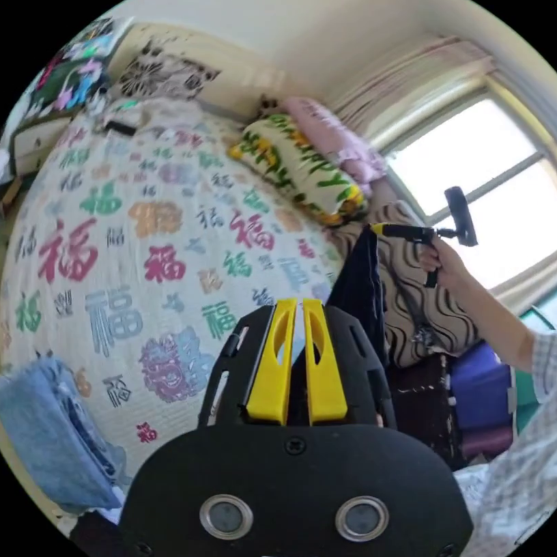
Input: How far does point (192, 164) lie from the point of view of this shot in inches? Answer in JSON.
Output: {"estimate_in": 32.1}
Input: How far is point (405, 406) from me, looking through this camera in inches? Answer in JSON.
Output: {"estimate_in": 28.0}
Input: Which has the lower depth value, point (206, 327) or point (229, 289)? Answer in JSON.
Output: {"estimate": "point (206, 327)"}
Input: What distance is point (388, 262) from the camera at in inches? Answer in JSON.
Output: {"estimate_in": 44.8}
Input: Could you tell me how far apart point (244, 230) and point (206, 327) really are in inches? Answer in JSON.
Output: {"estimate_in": 17.7}
Input: Check whether point (248, 160) lies at a greater depth than point (244, 230). Answer in JSON.
Output: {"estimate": true}
Input: distance point (388, 262) and point (248, 160)
(in inches) Answer in JSON.
Output: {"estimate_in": 43.8}
